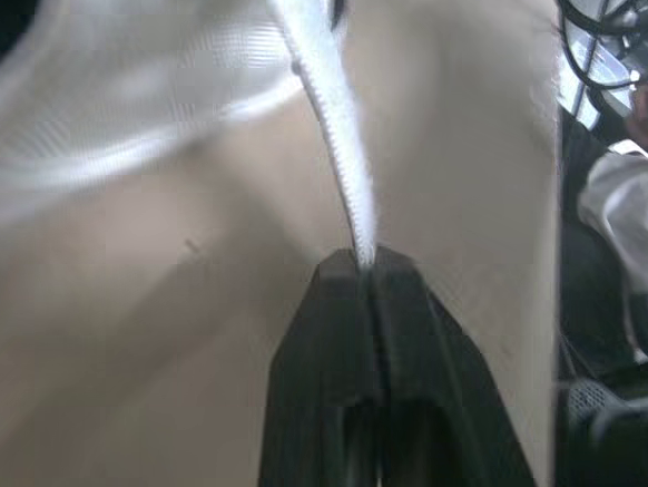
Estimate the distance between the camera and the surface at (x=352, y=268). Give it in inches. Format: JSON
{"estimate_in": 3.1}
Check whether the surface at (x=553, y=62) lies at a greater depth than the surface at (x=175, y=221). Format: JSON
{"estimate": true}
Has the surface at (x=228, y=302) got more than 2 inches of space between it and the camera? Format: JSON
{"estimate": true}
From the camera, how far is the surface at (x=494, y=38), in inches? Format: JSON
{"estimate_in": 11.2}
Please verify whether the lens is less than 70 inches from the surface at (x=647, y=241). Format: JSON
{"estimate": true}
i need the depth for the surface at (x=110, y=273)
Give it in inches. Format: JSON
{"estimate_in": 4.1}
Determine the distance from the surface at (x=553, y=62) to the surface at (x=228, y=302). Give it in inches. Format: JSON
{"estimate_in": 11.7}
